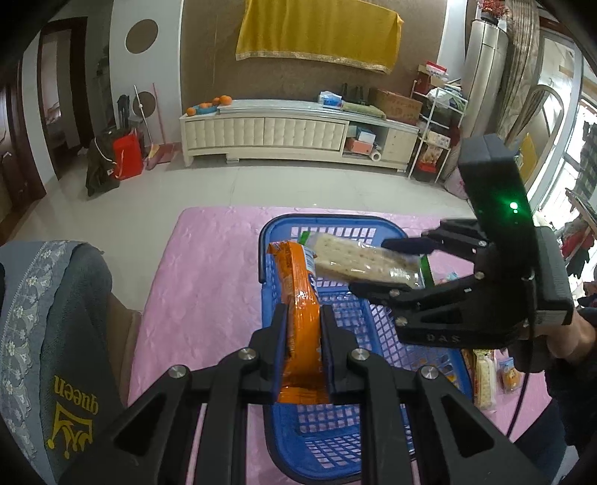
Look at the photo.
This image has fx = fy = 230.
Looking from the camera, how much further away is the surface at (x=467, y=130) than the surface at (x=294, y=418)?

1058 millimeters

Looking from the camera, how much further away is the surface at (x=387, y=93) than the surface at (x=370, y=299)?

1061 millimeters

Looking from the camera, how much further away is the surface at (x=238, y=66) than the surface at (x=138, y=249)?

311 millimeters

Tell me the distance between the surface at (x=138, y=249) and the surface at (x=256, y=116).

995 millimeters

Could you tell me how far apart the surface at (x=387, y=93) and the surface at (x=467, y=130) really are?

736 millimeters

